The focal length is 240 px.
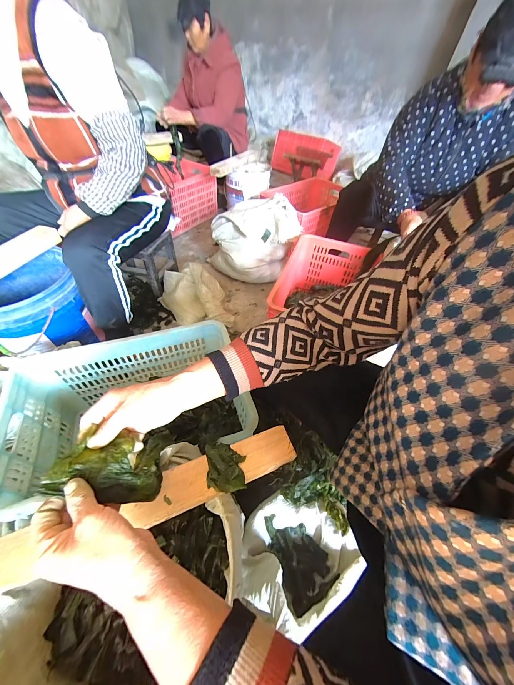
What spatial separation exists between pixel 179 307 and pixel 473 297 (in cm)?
90.2

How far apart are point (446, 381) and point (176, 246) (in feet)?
4.625

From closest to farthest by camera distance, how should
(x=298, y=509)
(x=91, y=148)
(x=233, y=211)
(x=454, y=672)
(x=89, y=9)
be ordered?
(x=454, y=672) < (x=298, y=509) < (x=91, y=148) < (x=233, y=211) < (x=89, y=9)

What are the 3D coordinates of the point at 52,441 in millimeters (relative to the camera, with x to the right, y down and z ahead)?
(-511, 247, 609)

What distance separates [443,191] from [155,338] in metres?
1.090

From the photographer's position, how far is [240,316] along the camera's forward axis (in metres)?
1.040

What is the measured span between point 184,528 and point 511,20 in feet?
4.264

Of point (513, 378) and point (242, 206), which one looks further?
point (242, 206)

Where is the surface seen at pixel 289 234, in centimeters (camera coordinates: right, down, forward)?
(14.0, -46.4, 105.0)

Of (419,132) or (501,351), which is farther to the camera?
(419,132)

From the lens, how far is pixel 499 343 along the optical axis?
153 millimetres

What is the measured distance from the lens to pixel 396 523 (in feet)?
0.678

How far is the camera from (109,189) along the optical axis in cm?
65.3

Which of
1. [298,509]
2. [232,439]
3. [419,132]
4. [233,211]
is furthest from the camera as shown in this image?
[233,211]

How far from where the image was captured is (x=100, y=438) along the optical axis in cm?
28.6

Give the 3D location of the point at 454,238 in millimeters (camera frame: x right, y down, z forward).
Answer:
(147, -78, 183)

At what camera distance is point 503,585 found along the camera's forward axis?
0.139 meters

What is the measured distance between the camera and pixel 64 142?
2.062ft

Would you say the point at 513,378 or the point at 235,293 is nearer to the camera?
the point at 513,378

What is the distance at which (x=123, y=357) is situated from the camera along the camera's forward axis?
65.6cm

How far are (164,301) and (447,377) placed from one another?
101.7cm

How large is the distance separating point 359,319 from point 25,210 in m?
0.996

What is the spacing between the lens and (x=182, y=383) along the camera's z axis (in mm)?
316
